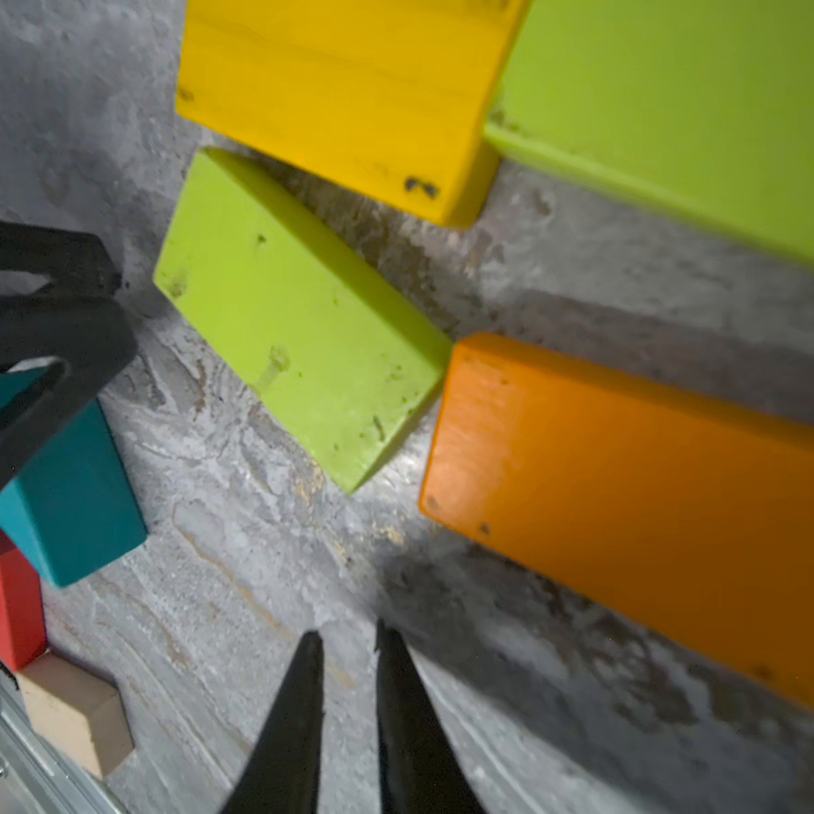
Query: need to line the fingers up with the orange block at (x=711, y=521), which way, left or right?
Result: Right!
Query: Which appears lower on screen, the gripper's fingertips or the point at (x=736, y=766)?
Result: In the image, the point at (x=736, y=766) appears lower than the gripper's fingertips.
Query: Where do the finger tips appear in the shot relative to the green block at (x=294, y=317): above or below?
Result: The finger tips appear below the green block at (x=294, y=317) in the shot.
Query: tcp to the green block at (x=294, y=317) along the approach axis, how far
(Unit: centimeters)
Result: 1.5 centimeters from the fingertips.
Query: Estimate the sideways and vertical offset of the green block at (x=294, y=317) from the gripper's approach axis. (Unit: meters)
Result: Move the gripper 0.011 meters to the left and 0.064 meters up.
